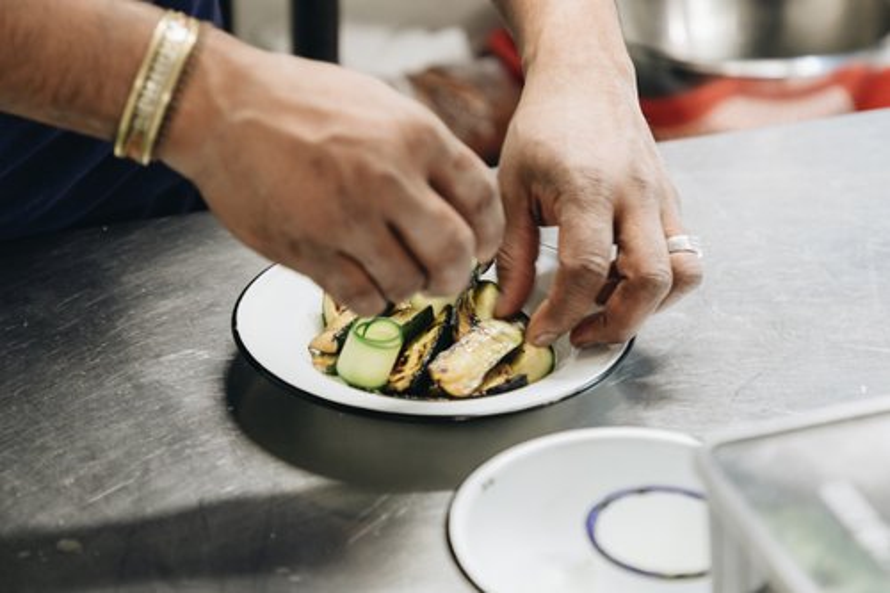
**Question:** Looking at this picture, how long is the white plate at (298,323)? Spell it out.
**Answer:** Twenty centimetres

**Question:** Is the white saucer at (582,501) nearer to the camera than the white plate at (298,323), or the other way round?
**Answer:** The white saucer

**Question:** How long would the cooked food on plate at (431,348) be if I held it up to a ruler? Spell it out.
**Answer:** Thirteen centimetres

